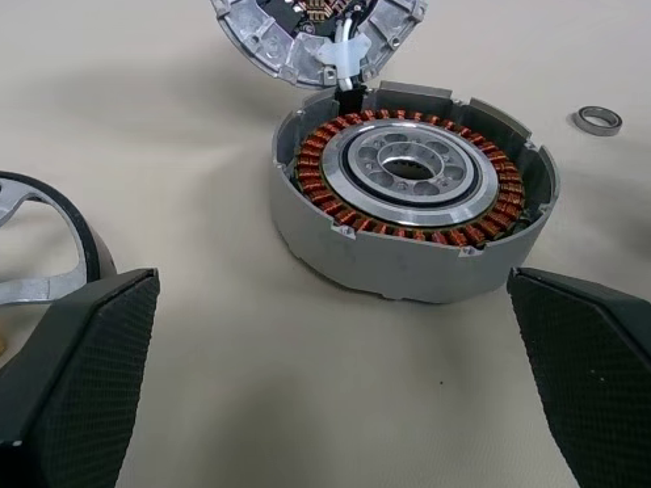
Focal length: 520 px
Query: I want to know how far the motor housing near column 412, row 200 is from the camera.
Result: Estimated at 6.3in.
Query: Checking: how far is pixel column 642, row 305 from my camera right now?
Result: 3.1in or so.
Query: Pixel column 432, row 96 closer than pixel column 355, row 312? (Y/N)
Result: N
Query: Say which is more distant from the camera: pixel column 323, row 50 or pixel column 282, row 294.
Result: Pixel column 323, row 50 is more distant.
